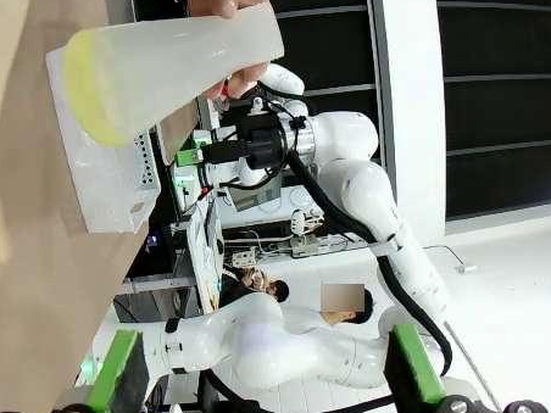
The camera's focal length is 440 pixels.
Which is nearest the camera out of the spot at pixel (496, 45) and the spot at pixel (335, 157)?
spot at pixel (335, 157)
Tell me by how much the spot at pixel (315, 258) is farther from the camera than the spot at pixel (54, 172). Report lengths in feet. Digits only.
15.4
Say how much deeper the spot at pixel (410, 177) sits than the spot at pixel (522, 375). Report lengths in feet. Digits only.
6.4
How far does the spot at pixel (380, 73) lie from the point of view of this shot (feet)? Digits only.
14.8
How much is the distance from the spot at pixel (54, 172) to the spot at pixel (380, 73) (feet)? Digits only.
14.6
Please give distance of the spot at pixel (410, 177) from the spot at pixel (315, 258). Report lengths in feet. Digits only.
4.8
